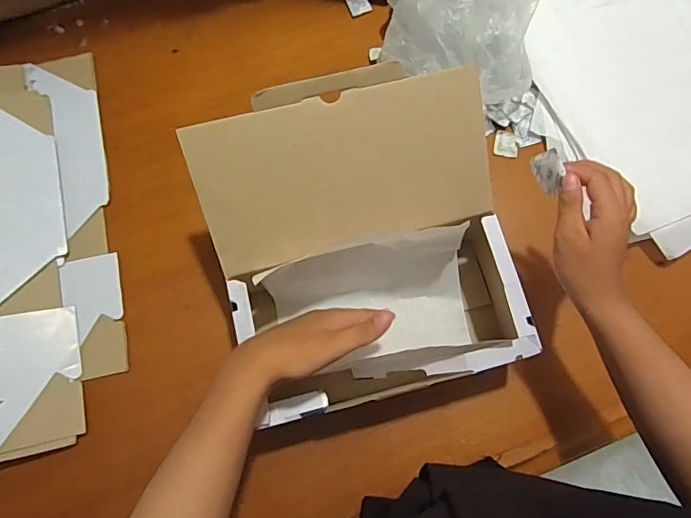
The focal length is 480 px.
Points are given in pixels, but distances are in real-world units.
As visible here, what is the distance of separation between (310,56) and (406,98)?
10.27 inches

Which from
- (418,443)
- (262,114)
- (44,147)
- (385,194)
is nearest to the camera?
(262,114)

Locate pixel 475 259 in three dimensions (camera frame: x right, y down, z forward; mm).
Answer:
(155, 0, 571)

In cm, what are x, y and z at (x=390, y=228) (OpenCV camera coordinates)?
(4.5, -3.1, 48.1)

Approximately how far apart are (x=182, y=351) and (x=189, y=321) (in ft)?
0.116

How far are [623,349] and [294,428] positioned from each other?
0.339 m

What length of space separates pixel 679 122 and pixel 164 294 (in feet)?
2.182

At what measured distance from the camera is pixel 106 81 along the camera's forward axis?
0.633 metres

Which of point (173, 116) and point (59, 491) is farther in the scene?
point (173, 116)

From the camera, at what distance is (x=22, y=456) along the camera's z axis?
20.13 inches

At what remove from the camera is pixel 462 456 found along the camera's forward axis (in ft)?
1.736

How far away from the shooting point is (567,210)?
15.86 inches

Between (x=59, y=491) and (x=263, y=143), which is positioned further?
(x=59, y=491)

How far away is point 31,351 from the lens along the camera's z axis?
537mm

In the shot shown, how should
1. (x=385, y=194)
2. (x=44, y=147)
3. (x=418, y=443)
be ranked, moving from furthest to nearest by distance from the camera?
(x=44, y=147) > (x=418, y=443) > (x=385, y=194)

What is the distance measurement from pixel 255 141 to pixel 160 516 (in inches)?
11.81

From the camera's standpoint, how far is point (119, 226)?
594 mm

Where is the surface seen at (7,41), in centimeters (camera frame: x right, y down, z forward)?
(-44.8, -28.9, 65.3)

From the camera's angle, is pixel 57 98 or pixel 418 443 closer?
pixel 418 443

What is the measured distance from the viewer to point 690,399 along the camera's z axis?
36.5 centimetres

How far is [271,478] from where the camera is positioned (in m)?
0.524

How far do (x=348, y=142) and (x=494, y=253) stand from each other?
7.09 inches

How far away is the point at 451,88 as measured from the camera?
44.4 centimetres
